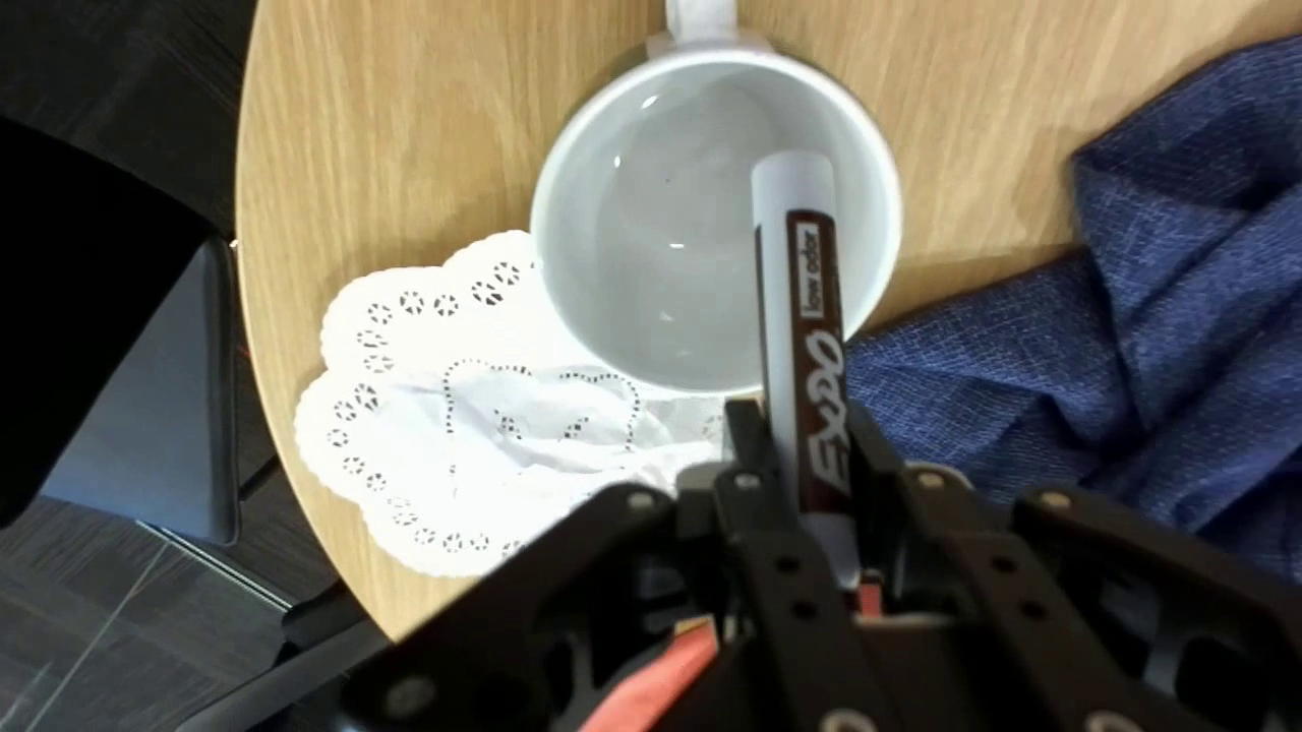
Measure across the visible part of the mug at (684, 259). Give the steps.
Real size ~ 12.2 cm
Opposite edges: (602, 361), (831, 79)
Size in the image = sqrt((831 - 602)**2 + (361 - 79)**2) = 363 px
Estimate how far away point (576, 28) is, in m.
0.288
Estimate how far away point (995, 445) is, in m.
0.385
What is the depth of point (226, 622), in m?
1.707
